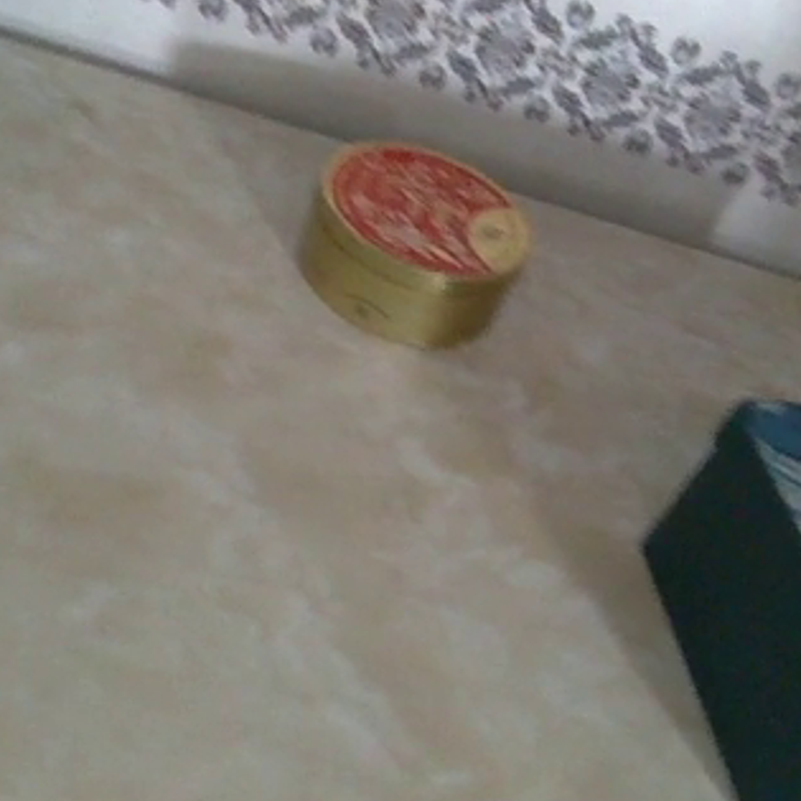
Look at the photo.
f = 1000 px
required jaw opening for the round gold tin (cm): 9.0
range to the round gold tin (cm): 42.1
